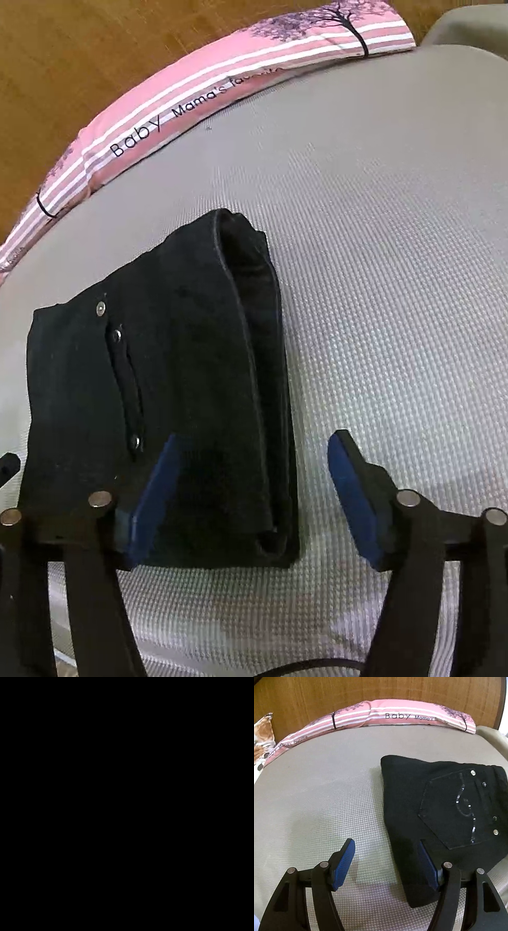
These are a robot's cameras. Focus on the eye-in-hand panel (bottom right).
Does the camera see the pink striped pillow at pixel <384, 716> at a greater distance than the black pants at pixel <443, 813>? Yes.
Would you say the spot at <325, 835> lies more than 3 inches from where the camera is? Yes.
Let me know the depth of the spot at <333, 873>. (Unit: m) 0.065 meters or so.
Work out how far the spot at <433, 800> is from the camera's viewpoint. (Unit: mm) I'd say 168 millimeters.
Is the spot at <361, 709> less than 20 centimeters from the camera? No.
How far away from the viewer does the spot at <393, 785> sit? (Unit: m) 0.188 meters, roughly.
